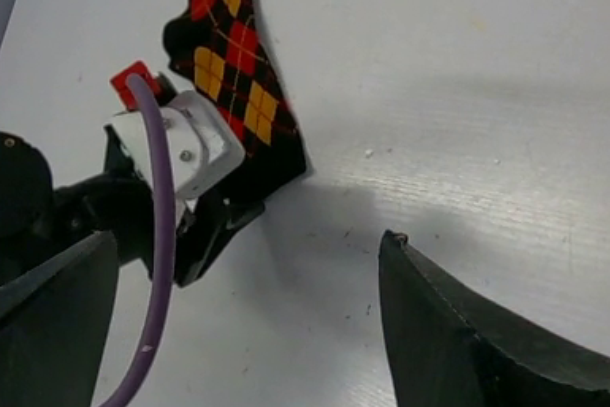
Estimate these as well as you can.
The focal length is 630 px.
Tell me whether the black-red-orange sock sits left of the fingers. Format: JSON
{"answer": true}

